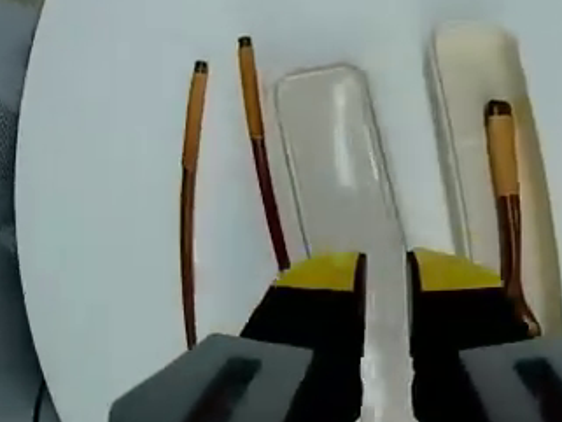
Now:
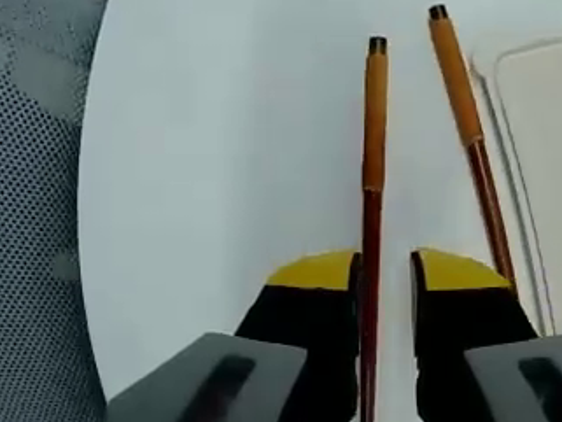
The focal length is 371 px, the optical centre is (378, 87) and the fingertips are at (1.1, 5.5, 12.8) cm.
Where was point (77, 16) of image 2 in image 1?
[15, 25]
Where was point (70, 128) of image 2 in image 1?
[9, 113]
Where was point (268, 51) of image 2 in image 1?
[137, 66]
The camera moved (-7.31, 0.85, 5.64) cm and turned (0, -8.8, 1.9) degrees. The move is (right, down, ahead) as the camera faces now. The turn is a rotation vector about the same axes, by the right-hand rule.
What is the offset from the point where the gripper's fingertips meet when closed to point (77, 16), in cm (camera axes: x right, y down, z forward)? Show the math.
In image 1: (15, 25)
Lens distortion: too large to triangulate
Depth by eye ≈ 16.7 cm
Right of the camera ≈ -18.3 cm
Down from the camera ≈ -4.3 cm
Offset = (right, down, depth) − fingertips = (-18.3, -4.3, 16.7) − (1.1, 5.5, 12.8) = (-19.4, -9.8, 3.9) cm
Between the fingers? no
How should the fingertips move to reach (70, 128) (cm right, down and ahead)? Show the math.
In image 1: (9, 113)
Lens distortion: too large to triangulate
Depth by eye ≈ 16.1 cm
Right of the camera ≈ -18.1 cm
Down from the camera ≈ 2.4 cm
Offset = (right, down, depth) − fingertips = (-18.1, 2.4, 16.1) − (1.1, 5.5, 12.8) = (-19.2, -3.1, 3.3) cm
Between the fingers? no
